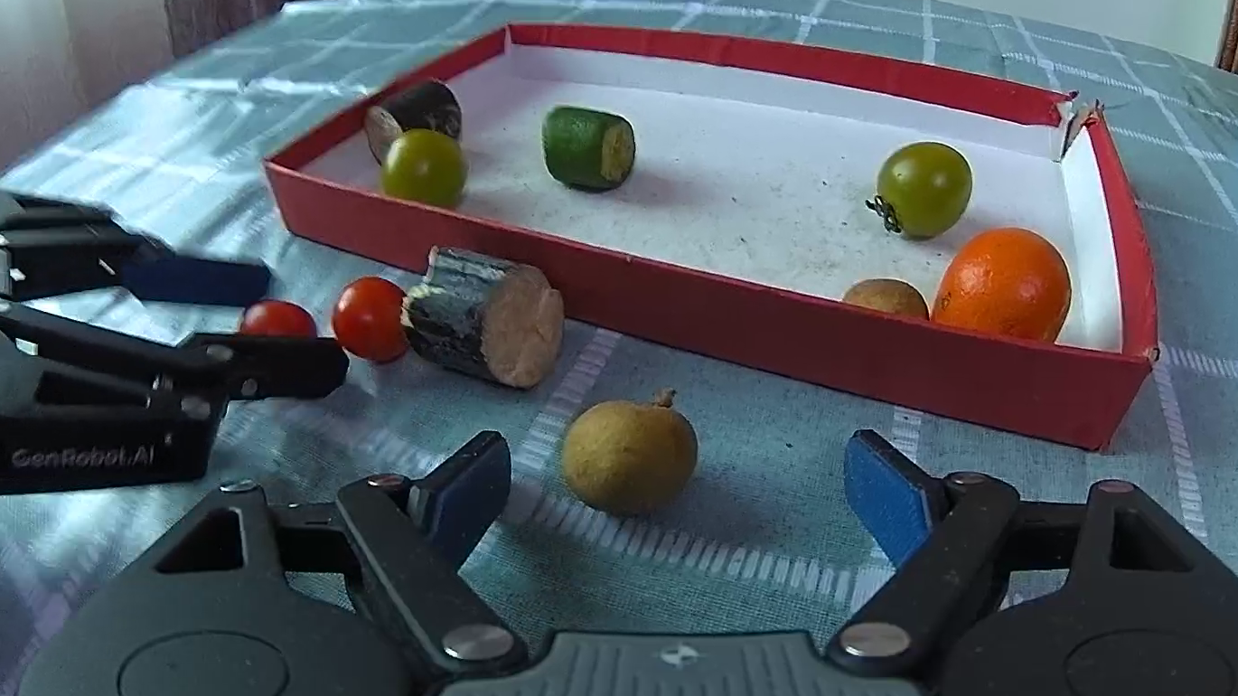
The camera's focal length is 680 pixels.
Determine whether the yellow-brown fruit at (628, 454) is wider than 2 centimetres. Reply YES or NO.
YES
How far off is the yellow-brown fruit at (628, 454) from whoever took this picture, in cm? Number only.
14.1
